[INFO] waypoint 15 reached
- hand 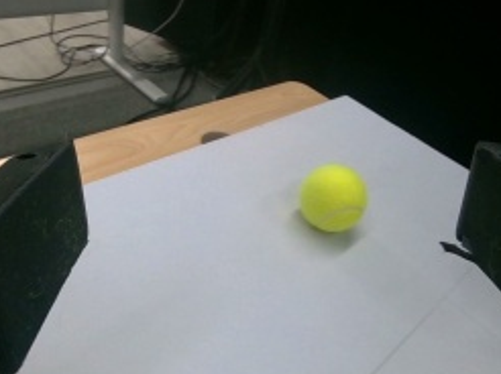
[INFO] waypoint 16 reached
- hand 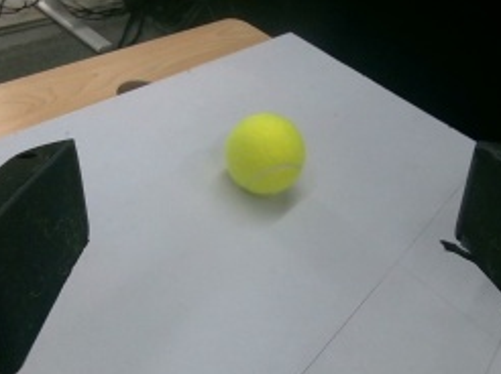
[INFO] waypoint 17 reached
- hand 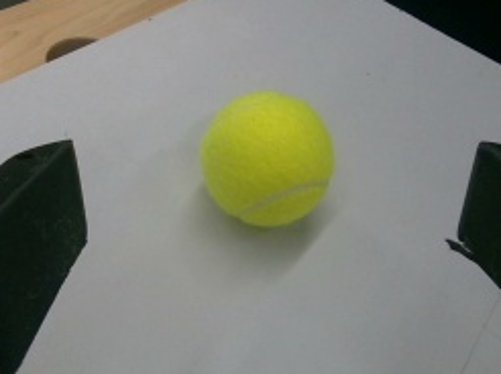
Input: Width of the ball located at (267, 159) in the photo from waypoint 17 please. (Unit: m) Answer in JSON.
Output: {"result_m": 0.062}
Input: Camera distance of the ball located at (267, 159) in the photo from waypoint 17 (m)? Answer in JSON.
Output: {"result_m": 0.192}
